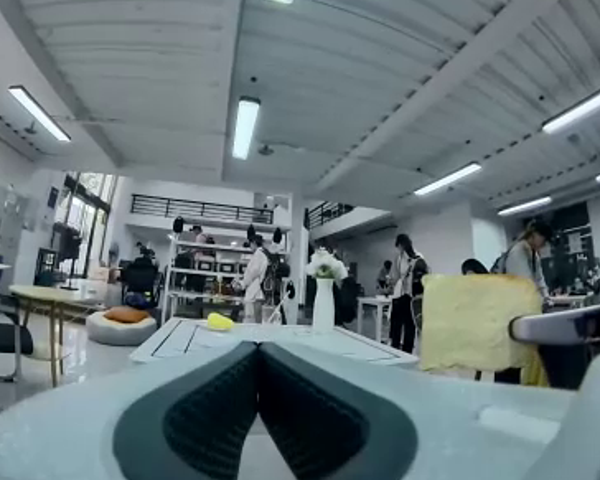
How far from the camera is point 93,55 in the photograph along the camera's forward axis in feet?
4.938

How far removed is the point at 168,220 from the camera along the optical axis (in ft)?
15.350

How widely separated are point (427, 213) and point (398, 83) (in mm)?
4202

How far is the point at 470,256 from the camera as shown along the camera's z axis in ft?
16.530

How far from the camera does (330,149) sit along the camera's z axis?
11.641 feet

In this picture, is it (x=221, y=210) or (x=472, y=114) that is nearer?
(x=472, y=114)

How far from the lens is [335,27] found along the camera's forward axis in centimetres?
161.3

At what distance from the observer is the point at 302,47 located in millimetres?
1813

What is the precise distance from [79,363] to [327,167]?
4.342 m

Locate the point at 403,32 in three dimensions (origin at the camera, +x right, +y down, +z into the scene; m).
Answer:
(0.910, -1.661, 1.622)

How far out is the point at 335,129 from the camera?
307.4 cm

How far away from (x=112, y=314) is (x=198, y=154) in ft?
8.954

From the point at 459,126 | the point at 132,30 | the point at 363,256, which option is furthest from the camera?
the point at 363,256

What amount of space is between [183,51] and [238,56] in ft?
1.662

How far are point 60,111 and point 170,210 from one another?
2850 mm

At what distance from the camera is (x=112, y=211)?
14.188 feet

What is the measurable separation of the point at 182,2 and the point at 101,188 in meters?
4.345

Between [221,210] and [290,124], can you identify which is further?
[221,210]

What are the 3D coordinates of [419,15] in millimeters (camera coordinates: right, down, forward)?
(999, -1685, 1446)

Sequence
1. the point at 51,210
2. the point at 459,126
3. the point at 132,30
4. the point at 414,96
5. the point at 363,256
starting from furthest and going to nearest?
the point at 363,256 > the point at 51,210 > the point at 459,126 > the point at 414,96 > the point at 132,30

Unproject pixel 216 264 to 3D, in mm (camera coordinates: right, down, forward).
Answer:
(-1298, 403, 3760)

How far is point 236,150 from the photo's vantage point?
2.878 m
